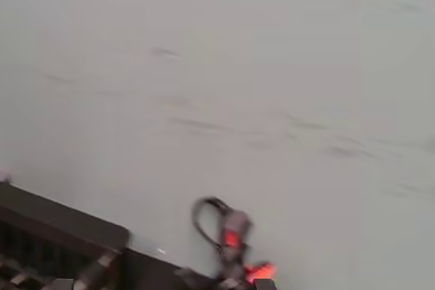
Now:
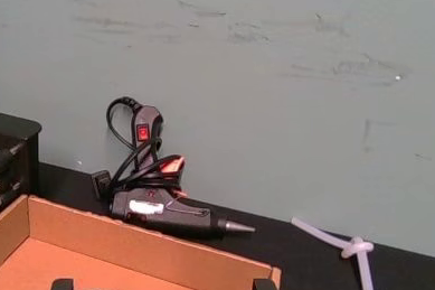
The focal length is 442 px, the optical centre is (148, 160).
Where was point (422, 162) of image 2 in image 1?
out of view
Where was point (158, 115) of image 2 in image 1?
[248, 221]
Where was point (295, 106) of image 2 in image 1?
[399, 225]
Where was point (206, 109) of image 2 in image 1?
[298, 217]
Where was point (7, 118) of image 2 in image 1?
[98, 222]
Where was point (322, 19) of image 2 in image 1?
[434, 141]
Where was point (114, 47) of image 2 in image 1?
[204, 149]
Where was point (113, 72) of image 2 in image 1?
[202, 172]
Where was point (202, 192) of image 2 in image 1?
out of view
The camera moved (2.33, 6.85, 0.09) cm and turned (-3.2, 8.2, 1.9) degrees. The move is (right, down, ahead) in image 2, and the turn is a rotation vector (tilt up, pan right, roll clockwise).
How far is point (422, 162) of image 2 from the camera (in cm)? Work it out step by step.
Same point in image 1: out of view, so can't triangulate
Estimated depth ≈ 34.7 cm
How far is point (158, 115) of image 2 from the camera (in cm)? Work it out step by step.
Same point in image 1: (248, 221)
Lens distortion: small
Corrected for the turn = (248, 221) rotated by (3.2, -8.2, -1.9) degrees = (184, 193)
Disparity in y = 193 - 115 = 78 px
Pixels from centre = 193 - 160 = 33 px
Depth = (focal length · move down - pixels from centre · move ahead) / disparity = (442 · 6.85 - 33 · 0.09) / 78 = (3027.7 - 2.97) / 78 = 3024.73 / 78 = 38.8 cm
